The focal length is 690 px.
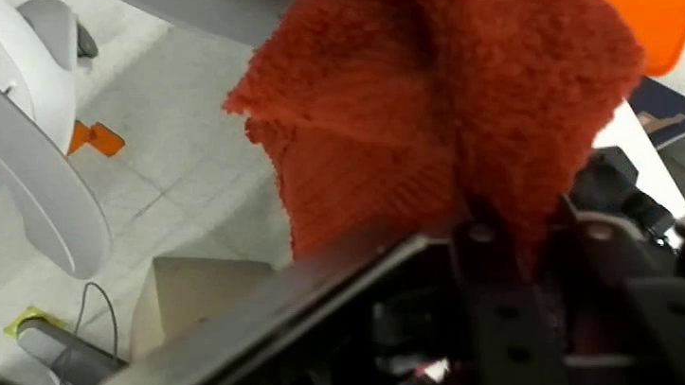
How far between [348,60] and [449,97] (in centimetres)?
2.9

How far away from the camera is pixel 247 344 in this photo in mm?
100

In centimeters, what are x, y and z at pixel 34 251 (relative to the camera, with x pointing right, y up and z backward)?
(-61.3, -11.4, -144.6)

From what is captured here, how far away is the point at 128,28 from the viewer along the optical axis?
4.150 ft

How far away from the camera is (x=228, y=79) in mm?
1364

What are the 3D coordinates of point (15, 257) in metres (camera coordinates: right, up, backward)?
(-0.647, -0.127, -1.442)

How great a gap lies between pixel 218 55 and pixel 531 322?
129.5 cm

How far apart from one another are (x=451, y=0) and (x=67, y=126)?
0.740m

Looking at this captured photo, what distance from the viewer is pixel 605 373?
0.098 meters

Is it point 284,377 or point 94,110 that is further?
point 94,110

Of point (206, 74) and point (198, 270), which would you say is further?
point (198, 270)

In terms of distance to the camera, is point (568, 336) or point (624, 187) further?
point (624, 187)

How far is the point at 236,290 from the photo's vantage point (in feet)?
4.815

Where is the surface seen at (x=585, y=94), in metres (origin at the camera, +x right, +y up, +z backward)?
(0.050, 0.020, -0.139)

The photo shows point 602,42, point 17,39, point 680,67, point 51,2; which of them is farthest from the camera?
point 680,67

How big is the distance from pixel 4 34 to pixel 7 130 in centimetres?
38.1

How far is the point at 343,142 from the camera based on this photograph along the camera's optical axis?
16.9cm

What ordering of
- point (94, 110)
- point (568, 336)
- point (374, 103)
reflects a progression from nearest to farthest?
point (568, 336), point (374, 103), point (94, 110)

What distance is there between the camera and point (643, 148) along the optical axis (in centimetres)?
91.9

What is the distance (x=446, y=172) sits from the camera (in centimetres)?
15.6

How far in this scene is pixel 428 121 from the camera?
0.518ft

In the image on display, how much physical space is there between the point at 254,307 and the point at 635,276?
6.2 centimetres

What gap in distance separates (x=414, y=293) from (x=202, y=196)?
138.5 cm
